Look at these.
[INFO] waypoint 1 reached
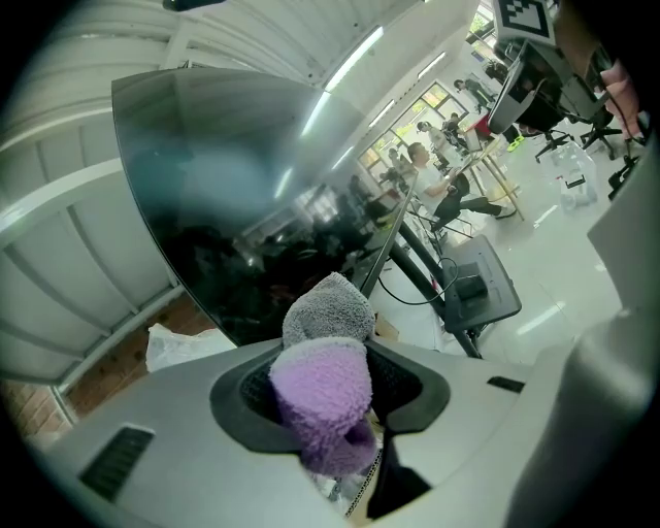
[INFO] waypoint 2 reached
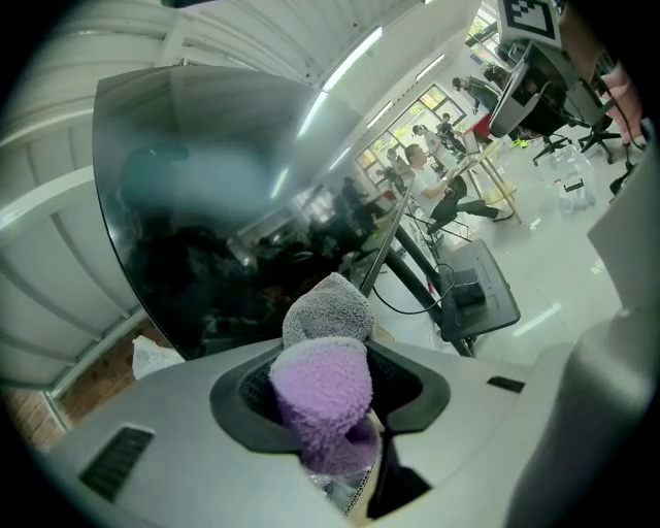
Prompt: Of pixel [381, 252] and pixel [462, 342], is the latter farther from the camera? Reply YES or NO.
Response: YES

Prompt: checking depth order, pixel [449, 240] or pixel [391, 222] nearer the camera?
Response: pixel [391, 222]

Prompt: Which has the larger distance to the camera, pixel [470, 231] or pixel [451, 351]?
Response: pixel [470, 231]

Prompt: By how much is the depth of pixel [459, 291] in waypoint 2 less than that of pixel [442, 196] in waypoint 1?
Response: 100.4cm

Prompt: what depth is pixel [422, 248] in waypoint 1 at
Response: 65.0cm

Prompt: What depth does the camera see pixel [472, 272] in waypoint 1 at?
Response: 41.1cm

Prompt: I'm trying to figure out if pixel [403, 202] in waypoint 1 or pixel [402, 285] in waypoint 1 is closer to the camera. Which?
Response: pixel [403, 202] in waypoint 1

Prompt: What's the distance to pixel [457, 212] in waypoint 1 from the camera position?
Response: 135.5cm

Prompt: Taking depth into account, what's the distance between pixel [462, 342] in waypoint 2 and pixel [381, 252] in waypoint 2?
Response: 65.6cm

